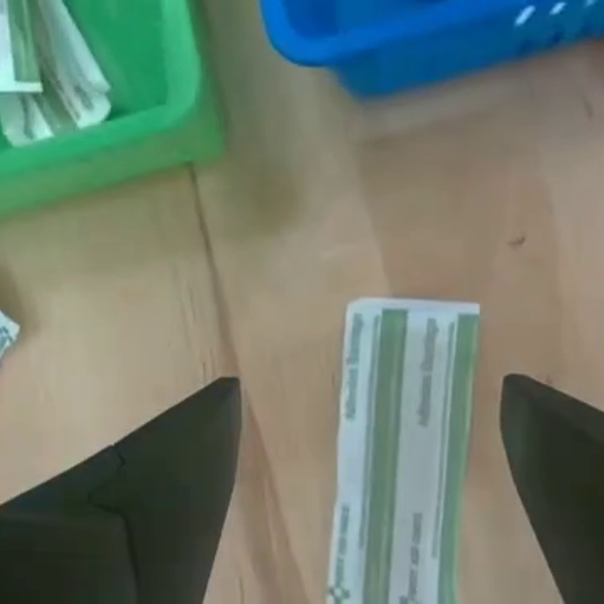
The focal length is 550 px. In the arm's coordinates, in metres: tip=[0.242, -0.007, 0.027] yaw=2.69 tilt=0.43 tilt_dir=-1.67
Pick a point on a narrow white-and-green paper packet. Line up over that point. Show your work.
Narrow white-and-green paper packet: at (406, 440)
Where the gripper would land: (389, 380)
Gap right in the image ≈ 0.005 m
Gap up in the image ≈ -0.017 m
Image right, in the arm's axes = (cos(yaw), sin(yaw)) = (cos(2.69), sin(2.69)) = (-0.900, 0.436)
Image up, in the arm's axes = (-sin(yaw), cos(yaw)) = (-0.436, -0.900)
Move = gap right × image right + gap up × image up = 0.005 × (-0.900, 0.436) + (-0.017) × (-0.436, -0.900) = (0.003, 0.017) m
Goal = tip + move = (0.242, -0.007) + (0.003, 0.017) = (0.245, 0.010) m
Length of the move = √(0.003² + 0.017²) = 0.017 m
Lined up already (within 0.02 m)? 0.017 < 0.02, so yes
